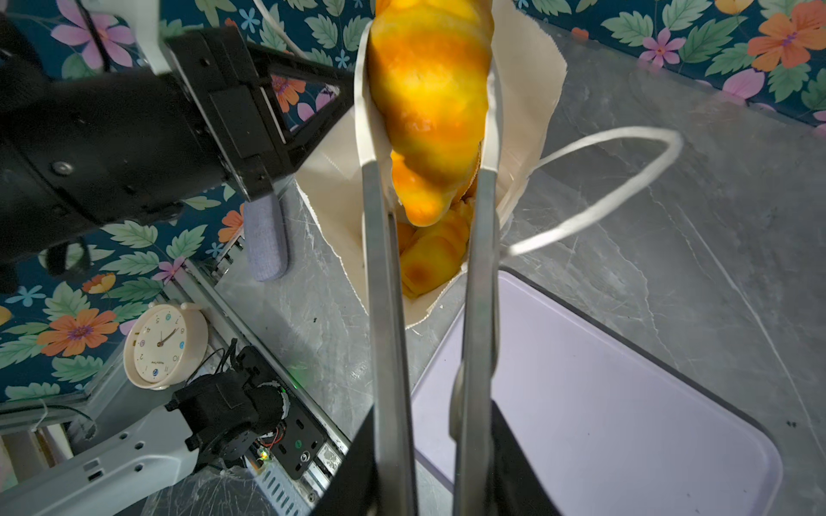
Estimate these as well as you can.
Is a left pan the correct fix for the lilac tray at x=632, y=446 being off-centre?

no

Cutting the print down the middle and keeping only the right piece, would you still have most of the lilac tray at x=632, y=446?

yes

